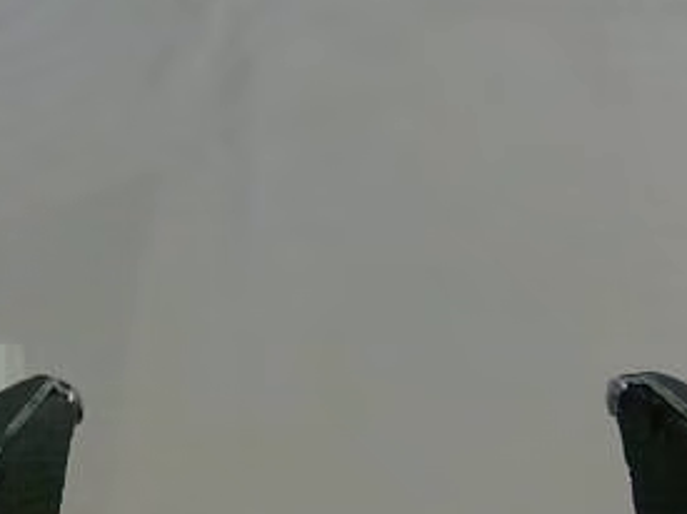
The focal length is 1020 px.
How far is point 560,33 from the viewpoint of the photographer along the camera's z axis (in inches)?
16.73

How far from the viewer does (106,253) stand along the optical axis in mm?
378

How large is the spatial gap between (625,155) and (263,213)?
0.449 ft

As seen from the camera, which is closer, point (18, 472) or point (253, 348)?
point (18, 472)

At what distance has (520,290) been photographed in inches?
14.36

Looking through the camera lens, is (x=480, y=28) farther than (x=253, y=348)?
Yes

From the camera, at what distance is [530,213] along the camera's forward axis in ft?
1.247

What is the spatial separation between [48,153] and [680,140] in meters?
0.243

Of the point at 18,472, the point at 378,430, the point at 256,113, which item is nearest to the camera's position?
the point at 18,472

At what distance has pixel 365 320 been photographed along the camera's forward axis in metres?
0.360

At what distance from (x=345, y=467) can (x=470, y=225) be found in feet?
0.334

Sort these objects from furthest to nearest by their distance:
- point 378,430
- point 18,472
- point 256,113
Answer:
1. point 256,113
2. point 378,430
3. point 18,472

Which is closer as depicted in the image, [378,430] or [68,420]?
[68,420]

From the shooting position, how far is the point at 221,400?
348 mm

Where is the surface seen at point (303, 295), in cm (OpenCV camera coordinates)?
(-1.4, 1.4, 36.6)

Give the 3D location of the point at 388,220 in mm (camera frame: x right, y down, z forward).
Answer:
(16, -13, 379)

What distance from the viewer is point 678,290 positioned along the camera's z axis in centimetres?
36.4

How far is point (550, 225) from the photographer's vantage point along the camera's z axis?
0.377 m

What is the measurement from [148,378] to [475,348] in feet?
0.372

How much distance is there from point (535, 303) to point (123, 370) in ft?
0.478

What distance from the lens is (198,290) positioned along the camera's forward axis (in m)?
0.369

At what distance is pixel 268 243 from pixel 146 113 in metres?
0.081

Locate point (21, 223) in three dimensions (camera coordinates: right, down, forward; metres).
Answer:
(-0.123, -0.013, 0.388)
